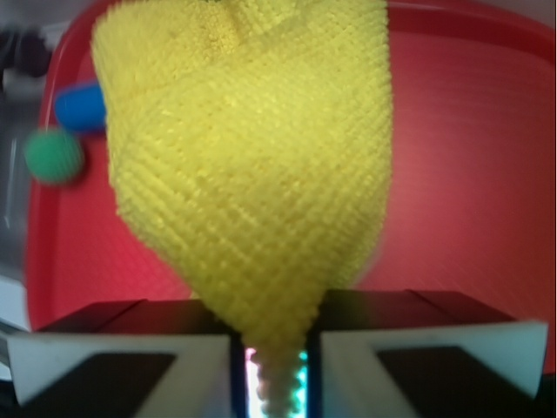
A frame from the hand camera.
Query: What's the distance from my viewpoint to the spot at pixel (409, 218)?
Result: 18.7 cm from the camera.
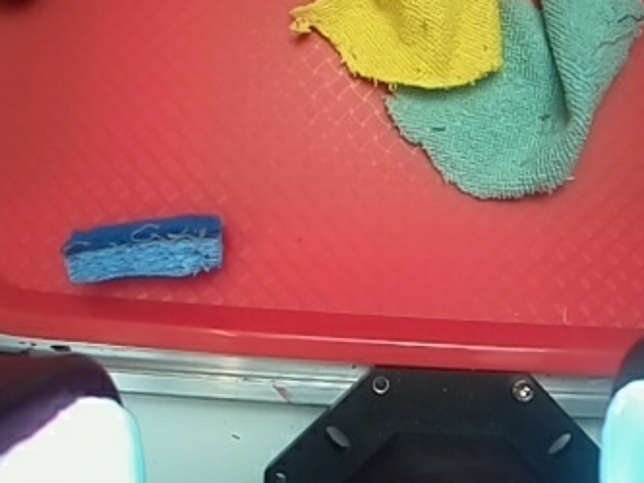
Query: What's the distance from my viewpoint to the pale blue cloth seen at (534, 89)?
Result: 27.7 cm from the camera.
